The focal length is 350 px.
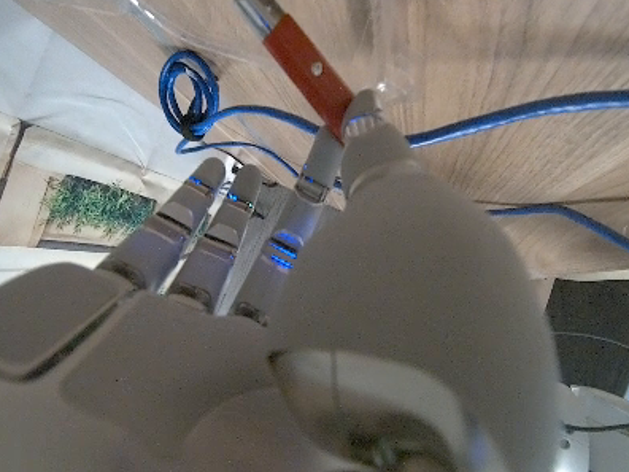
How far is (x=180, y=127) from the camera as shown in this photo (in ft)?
1.212

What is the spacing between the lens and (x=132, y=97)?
0.662m

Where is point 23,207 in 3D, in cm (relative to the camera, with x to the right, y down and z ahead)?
(-47.7, -4.3, 56.1)

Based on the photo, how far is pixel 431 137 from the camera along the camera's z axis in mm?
182

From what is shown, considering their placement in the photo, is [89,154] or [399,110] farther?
[89,154]

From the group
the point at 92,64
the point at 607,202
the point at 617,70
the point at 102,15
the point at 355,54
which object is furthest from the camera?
the point at 92,64

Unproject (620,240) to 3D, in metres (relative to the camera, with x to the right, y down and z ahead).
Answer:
(0.198, 0.003, 0.237)

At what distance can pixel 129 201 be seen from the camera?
74.6cm

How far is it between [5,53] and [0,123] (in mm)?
91

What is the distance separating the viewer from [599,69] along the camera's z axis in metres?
0.152

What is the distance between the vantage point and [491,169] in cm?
28.9

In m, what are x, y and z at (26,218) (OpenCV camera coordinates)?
(-0.482, -0.027, 0.573)

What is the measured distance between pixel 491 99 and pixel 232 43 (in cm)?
19.6

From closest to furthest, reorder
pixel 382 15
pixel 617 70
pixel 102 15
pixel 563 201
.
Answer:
pixel 617 70
pixel 382 15
pixel 563 201
pixel 102 15

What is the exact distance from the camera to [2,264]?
0.567 metres

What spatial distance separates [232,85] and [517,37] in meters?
0.288

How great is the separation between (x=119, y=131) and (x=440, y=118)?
63.2 cm

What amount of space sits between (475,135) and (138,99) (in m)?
0.645

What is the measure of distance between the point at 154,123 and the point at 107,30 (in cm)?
35.7

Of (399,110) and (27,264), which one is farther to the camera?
(27,264)

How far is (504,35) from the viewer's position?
0.156 meters

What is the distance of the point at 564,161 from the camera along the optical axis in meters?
0.231

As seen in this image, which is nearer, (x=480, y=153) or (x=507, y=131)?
(x=507, y=131)
